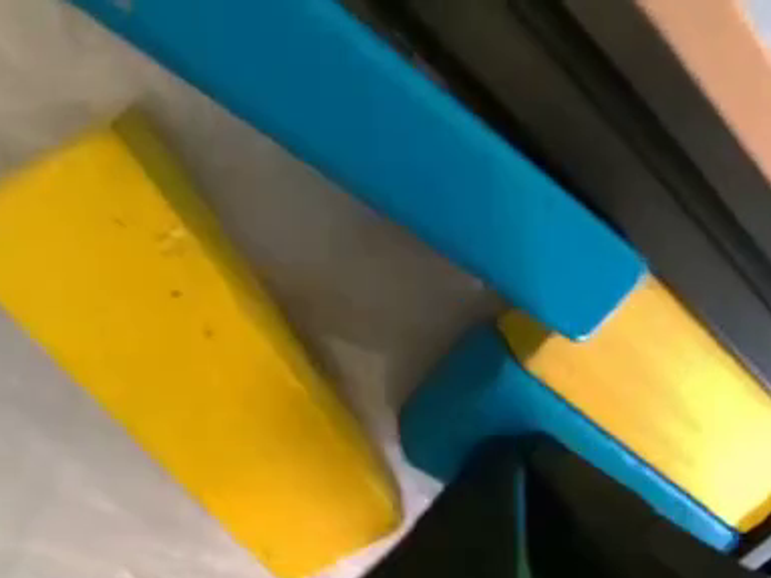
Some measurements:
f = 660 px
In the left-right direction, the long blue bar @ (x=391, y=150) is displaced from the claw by 1.7 cm left.
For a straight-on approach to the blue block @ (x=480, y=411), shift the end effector 0.6 cm left and 1.5 cm up.
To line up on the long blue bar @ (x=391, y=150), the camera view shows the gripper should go up.
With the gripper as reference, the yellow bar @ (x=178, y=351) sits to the left.
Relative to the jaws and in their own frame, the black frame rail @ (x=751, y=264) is 3.4 cm right, 3.6 cm up and 0.1 cm back.
